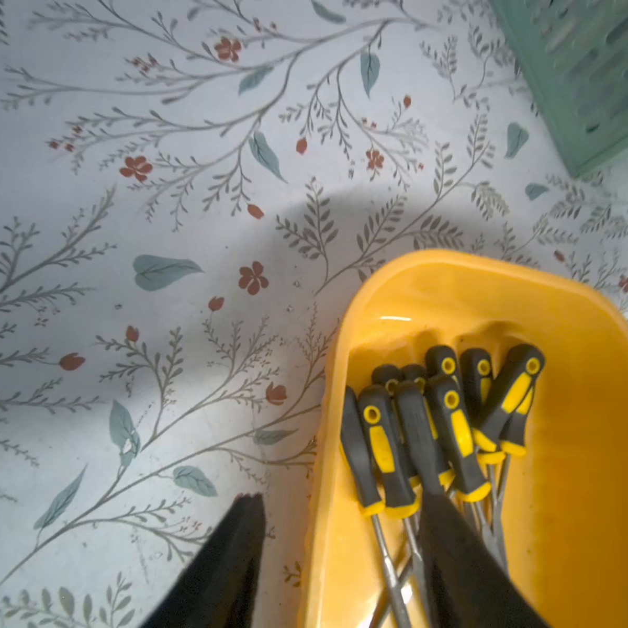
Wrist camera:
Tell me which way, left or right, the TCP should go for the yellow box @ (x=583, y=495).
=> right
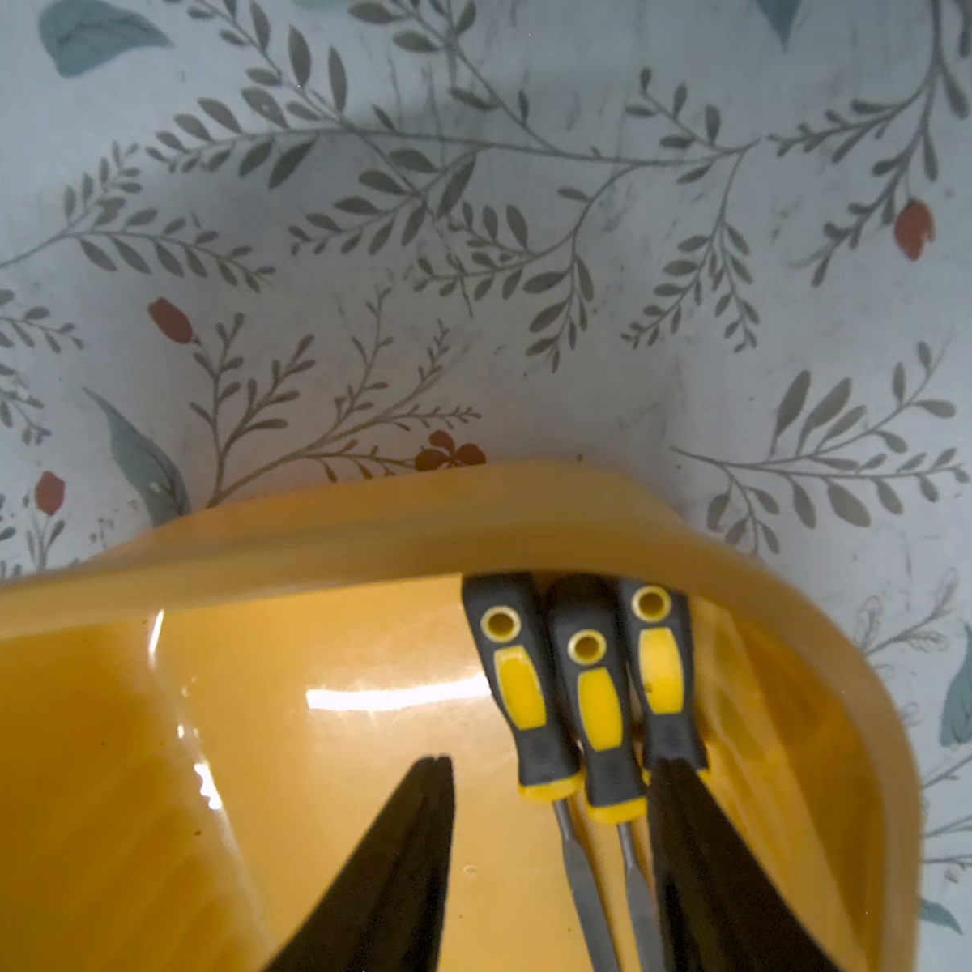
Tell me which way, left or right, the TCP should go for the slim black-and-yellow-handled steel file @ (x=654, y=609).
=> right
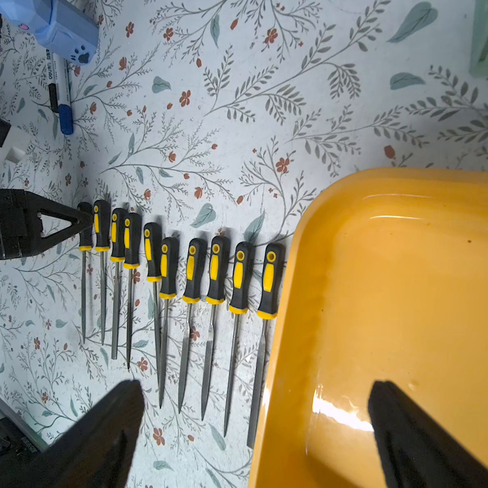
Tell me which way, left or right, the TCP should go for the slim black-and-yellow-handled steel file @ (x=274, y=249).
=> right
